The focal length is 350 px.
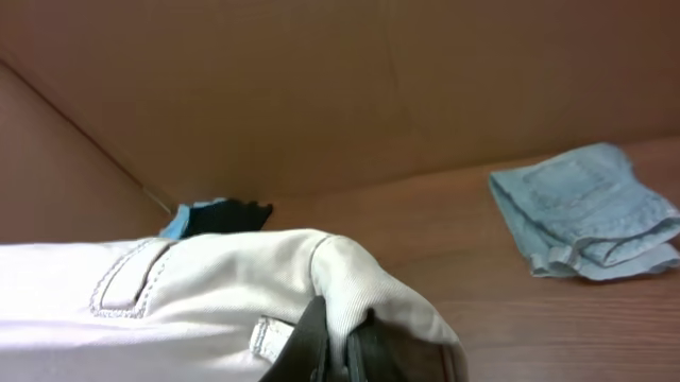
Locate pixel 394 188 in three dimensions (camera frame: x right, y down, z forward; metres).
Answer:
(0.152, -0.003, 0.910)

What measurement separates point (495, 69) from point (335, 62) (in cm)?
32.8

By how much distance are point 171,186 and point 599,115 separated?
1173 mm

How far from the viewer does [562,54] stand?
0.657 metres

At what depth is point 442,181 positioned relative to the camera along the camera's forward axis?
86.6 cm

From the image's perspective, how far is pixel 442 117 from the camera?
79.3cm

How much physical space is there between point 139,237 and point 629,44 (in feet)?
4.481

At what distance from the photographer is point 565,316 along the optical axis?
539 mm

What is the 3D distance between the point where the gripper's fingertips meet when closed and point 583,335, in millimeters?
586

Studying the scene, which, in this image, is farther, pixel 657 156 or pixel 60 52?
pixel 60 52

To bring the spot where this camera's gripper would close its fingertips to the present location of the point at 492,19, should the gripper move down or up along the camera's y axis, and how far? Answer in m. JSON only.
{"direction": "up", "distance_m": 0.347}

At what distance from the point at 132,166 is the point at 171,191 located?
0.454 feet

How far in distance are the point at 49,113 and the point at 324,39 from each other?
0.795 metres

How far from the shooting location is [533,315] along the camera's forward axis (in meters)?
0.556

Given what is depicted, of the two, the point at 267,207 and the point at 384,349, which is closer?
the point at 384,349

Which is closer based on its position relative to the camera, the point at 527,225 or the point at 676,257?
the point at 676,257

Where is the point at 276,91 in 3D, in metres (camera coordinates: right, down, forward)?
(-0.139, -0.226, 0.797)

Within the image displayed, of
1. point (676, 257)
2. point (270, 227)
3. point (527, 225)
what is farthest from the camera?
point (270, 227)

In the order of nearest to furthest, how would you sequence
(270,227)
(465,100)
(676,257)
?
(676,257) → (465,100) → (270,227)

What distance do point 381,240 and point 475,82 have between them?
396mm

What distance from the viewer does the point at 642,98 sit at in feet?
2.290

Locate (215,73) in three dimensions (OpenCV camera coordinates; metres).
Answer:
(-0.277, -0.264, 0.782)

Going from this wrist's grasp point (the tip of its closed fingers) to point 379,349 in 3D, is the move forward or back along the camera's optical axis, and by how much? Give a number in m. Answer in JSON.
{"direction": "back", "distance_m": 0.031}

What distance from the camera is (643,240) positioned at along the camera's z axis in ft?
1.829

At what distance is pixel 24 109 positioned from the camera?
875 millimetres

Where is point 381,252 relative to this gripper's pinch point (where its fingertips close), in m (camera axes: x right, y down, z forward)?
(0.100, 0.104, 0.672)

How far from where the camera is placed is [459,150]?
2.794 ft
